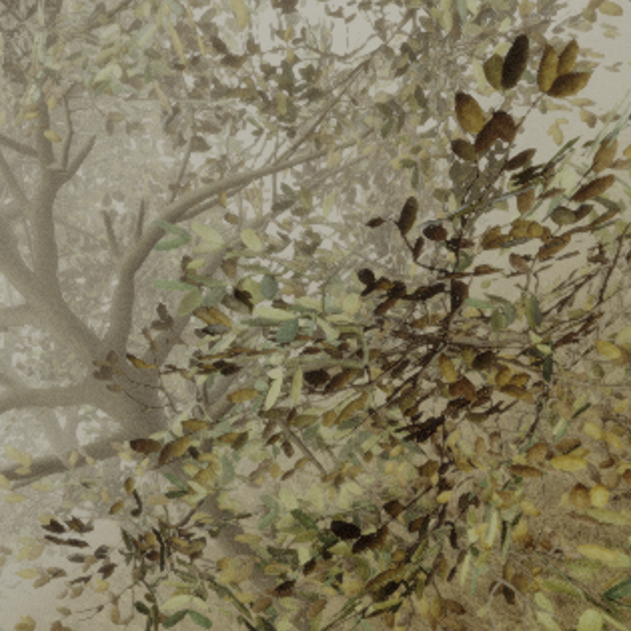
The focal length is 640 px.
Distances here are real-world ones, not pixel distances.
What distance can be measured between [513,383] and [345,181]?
5.37 m

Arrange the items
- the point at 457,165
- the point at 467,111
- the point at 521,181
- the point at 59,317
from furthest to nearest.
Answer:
the point at 59,317, the point at 457,165, the point at 467,111, the point at 521,181

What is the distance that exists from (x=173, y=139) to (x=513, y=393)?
545 centimetres

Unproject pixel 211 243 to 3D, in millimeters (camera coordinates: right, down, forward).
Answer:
(-384, -237, 2338)

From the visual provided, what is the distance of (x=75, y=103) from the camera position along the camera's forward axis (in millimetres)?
9011

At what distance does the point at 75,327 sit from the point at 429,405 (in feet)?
17.9

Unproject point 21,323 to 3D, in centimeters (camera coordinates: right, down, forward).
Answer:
(-294, 10, 616)

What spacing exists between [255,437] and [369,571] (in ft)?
7.34

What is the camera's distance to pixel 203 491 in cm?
287

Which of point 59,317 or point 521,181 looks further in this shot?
point 59,317

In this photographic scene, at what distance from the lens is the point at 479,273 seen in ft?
8.60

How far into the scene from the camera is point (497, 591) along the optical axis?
3010mm

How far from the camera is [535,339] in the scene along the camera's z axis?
98.4 inches

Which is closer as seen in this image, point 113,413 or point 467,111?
point 467,111

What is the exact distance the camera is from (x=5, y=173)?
18.2 ft

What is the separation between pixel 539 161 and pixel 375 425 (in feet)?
65.1

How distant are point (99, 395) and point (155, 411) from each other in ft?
1.94

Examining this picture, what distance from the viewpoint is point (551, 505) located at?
6.09 m

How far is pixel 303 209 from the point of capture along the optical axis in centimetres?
461

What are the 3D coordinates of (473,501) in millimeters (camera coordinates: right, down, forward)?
(796, 972, 3257)

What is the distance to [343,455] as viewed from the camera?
3762mm

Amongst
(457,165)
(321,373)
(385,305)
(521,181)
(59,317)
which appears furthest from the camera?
(59,317)

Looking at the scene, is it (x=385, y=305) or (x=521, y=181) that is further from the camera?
(x=385, y=305)
